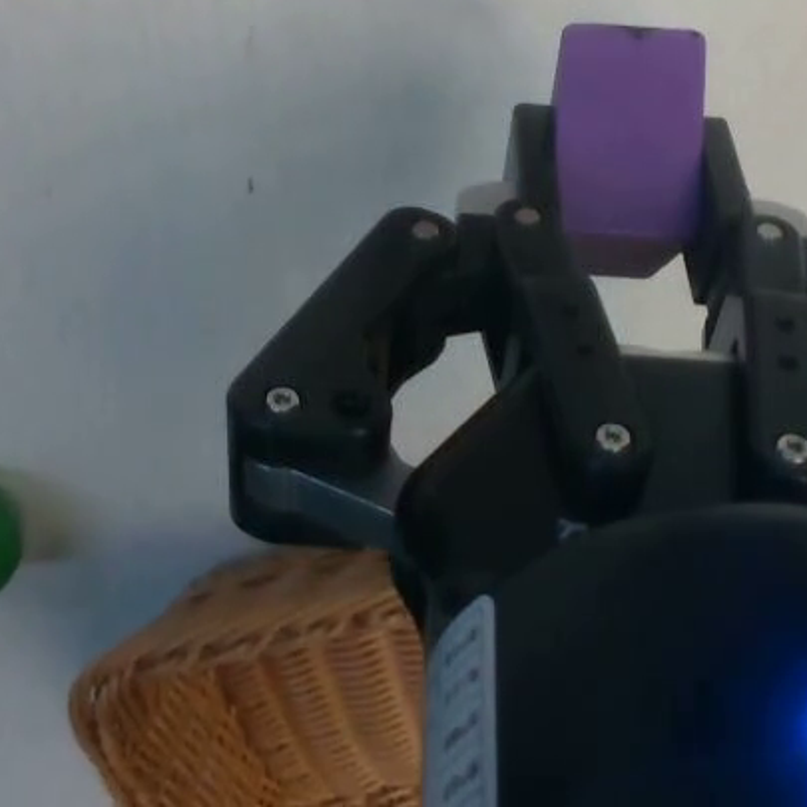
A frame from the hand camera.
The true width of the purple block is 2.5 centimetres.
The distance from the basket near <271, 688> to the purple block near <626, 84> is 32.9 centimetres.
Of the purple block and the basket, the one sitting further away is the basket.
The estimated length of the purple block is 4.2 centimetres.
